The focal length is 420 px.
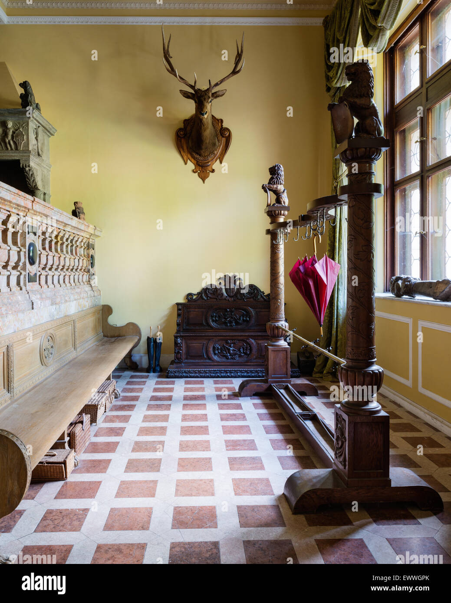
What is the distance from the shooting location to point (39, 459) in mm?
1833

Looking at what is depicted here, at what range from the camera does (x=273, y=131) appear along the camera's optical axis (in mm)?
5617

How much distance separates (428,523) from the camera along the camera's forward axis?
203cm

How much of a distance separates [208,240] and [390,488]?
4.05 metres

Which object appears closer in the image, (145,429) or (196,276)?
(145,429)

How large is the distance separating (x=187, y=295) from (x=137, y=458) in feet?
9.71

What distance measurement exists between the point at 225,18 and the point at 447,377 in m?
5.14

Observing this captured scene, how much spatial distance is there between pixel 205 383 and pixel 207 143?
9.77 feet

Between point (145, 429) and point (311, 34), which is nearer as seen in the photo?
point (145, 429)

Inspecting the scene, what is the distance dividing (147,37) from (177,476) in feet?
17.9

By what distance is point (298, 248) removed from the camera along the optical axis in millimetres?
5688

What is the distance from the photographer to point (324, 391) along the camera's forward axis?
454cm

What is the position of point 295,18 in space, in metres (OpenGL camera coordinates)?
(0.92, 3.70, -5.52)

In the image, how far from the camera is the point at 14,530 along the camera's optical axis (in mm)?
1983

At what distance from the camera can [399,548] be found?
1.83 m

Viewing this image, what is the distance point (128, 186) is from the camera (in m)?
5.57

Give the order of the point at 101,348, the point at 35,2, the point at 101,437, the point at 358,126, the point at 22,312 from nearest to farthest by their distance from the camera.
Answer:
the point at 358,126 → the point at 22,312 → the point at 101,437 → the point at 101,348 → the point at 35,2

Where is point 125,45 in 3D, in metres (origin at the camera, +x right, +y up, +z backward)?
(-1.31, 3.35, -5.52)

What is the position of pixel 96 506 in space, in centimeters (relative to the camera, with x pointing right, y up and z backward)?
(-68, -107, -220)

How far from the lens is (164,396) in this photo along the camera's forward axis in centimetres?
432

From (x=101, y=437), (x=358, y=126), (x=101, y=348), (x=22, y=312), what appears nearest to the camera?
(x=358, y=126)

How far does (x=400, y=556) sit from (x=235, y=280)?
4.13 meters
